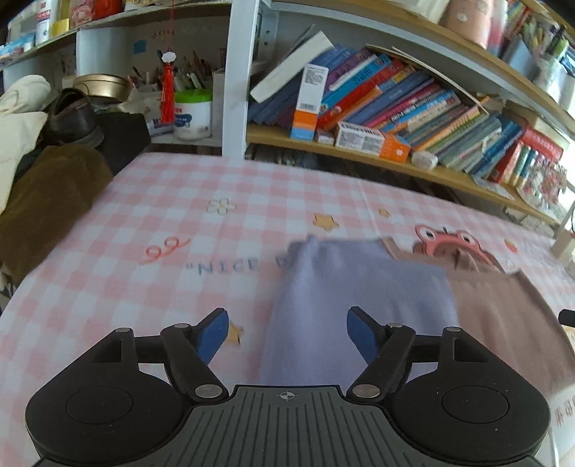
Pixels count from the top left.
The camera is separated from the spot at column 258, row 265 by 281 millimeters.
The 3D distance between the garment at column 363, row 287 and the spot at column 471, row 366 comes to 185 millimeters.
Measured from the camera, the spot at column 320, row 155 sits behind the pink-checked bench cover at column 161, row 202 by 275 millimeters.
